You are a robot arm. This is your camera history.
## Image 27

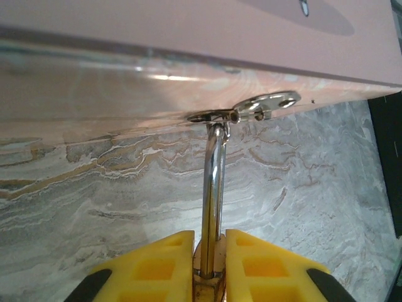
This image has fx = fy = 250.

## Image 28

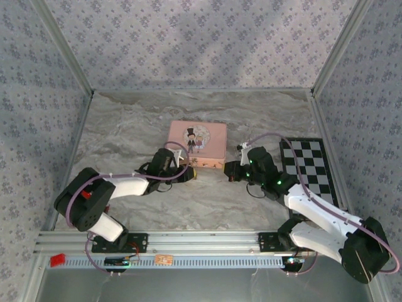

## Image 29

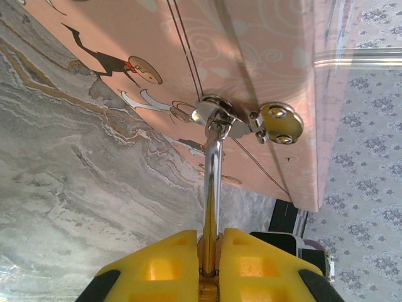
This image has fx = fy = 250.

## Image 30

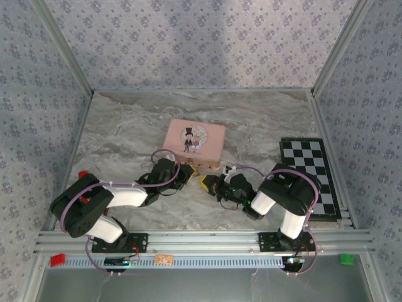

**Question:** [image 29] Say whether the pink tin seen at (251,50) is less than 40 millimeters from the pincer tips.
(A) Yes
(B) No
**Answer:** (B) No

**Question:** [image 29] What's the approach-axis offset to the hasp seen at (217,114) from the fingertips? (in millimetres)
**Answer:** 11 millimeters

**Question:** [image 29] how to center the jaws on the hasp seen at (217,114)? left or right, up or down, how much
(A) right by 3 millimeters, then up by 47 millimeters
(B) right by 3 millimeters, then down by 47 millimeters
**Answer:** (A) right by 3 millimeters, then up by 47 millimeters

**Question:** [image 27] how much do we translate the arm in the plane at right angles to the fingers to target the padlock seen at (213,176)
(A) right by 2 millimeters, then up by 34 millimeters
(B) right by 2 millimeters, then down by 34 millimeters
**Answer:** (A) right by 2 millimeters, then up by 34 millimeters

